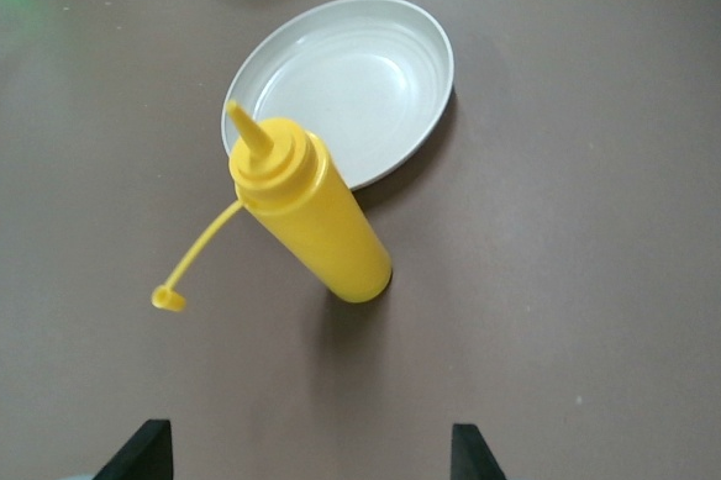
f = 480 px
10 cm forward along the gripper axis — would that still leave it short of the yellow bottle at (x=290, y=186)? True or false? false
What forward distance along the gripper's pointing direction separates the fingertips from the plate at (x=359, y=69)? about 27 cm
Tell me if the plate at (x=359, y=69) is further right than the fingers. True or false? true
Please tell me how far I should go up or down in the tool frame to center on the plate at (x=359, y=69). 19 cm up
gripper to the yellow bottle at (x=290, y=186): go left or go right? left
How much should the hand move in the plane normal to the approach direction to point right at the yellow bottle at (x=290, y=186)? 1 cm to the left / 9 cm up
